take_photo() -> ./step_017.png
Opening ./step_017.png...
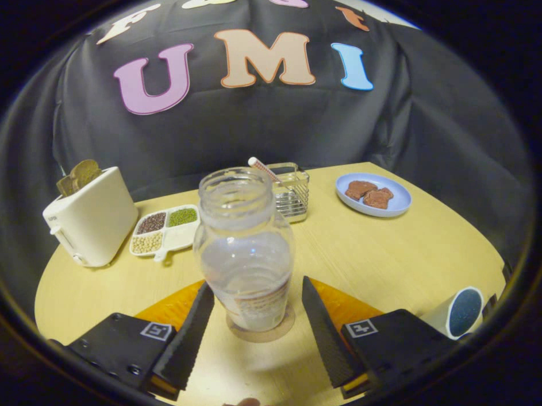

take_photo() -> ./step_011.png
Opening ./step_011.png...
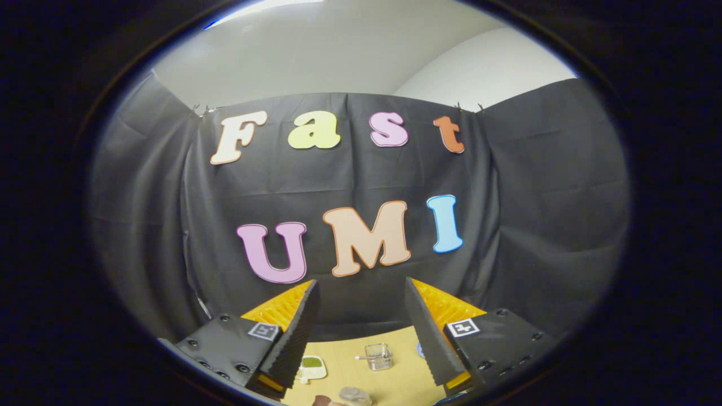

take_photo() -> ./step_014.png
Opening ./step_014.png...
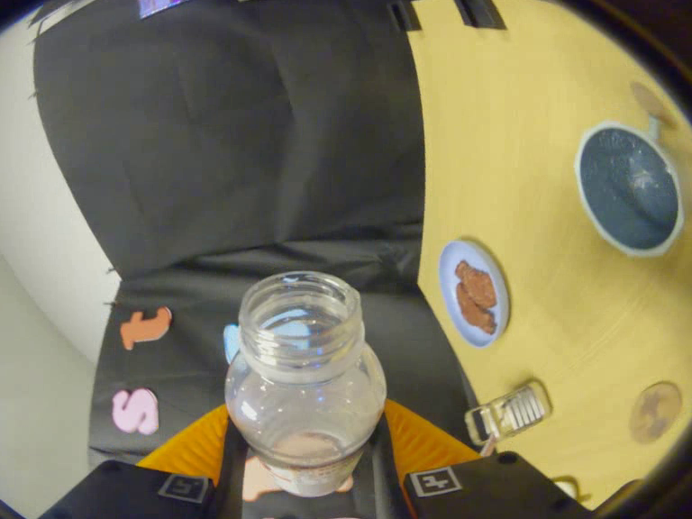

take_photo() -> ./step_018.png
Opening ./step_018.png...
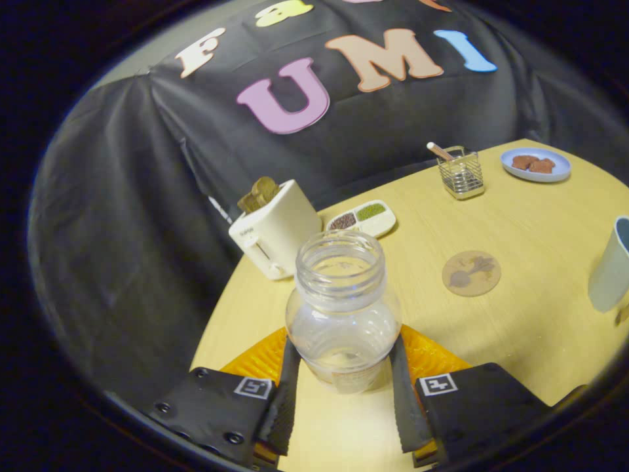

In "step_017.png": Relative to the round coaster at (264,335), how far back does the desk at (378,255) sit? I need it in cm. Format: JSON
{"value_cm": 10.6}
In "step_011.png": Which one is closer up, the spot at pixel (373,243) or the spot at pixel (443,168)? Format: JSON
{"value": "spot at pixel (373,243)"}
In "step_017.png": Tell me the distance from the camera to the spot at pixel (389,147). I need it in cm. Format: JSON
{"value_cm": 84.6}
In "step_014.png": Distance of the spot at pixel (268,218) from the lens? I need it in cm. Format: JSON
{"value_cm": 114.3}
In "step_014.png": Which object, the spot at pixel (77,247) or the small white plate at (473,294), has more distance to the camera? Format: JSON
{"value": "spot at pixel (77,247)"}
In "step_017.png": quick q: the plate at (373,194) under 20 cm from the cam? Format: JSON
{"value": false}
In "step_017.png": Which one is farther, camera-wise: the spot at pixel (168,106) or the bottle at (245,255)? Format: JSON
{"value": "spot at pixel (168,106)"}
